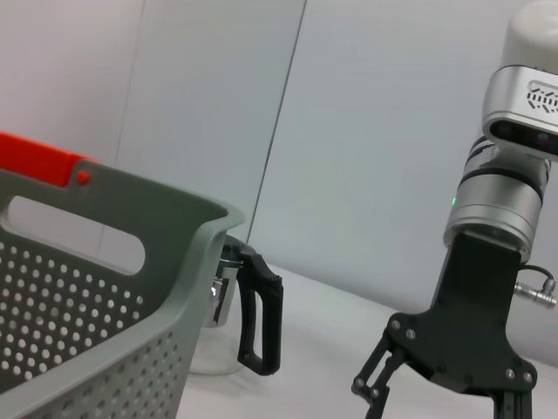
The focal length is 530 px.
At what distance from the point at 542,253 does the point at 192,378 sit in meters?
0.566

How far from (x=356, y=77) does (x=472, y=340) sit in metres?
0.595

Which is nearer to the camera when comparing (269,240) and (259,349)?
(259,349)

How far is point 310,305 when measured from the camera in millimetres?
774

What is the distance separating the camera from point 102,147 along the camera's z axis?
0.621 meters

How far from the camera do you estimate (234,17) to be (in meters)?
0.755

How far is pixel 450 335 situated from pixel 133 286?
0.664ft

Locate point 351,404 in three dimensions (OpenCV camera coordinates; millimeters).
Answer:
(76, 186, 520)

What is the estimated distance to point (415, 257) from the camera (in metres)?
0.855

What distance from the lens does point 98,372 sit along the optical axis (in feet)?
0.616

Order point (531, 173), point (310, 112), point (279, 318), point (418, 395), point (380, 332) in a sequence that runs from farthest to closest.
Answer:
point (310, 112)
point (380, 332)
point (418, 395)
point (279, 318)
point (531, 173)

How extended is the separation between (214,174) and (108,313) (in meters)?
0.516

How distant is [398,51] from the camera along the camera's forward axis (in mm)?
828

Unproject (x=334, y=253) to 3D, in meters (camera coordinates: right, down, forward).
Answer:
(0.103, 0.069, 0.899)

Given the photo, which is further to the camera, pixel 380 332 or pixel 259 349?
pixel 380 332

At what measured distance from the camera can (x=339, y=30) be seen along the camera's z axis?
853 mm

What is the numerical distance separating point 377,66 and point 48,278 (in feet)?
2.096

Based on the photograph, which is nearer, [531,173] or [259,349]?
[531,173]

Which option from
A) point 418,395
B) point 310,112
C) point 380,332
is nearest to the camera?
point 418,395

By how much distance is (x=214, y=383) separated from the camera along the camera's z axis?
492 mm

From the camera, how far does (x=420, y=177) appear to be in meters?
0.838

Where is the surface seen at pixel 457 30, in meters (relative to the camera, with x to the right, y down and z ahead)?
(0.273, -0.271, 0.797)

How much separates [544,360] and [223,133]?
0.596 m
